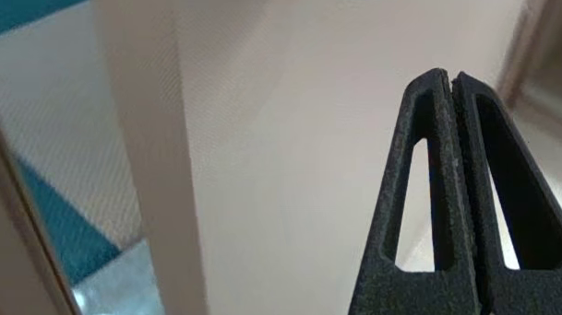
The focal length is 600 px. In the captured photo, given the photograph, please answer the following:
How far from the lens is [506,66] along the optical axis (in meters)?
1.249

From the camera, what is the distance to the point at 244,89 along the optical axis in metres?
0.300

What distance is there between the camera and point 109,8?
0.246 metres

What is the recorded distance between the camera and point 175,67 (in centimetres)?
24.9

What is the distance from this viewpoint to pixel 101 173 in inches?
56.68

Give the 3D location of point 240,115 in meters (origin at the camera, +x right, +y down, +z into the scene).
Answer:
(-0.018, -0.021, 0.310)

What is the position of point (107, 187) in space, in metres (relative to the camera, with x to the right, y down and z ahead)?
(-0.365, 0.062, 1.420)

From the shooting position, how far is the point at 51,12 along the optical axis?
183.5 cm

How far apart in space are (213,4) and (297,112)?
129 millimetres

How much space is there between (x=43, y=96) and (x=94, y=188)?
1.007 ft

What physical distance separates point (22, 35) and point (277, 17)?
1.564 meters

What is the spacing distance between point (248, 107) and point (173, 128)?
0.045 metres

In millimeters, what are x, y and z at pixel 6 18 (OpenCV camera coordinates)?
(-742, -389, 1817)

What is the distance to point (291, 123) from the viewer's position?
36.5cm

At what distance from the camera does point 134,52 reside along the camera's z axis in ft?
0.842

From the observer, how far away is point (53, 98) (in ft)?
5.146
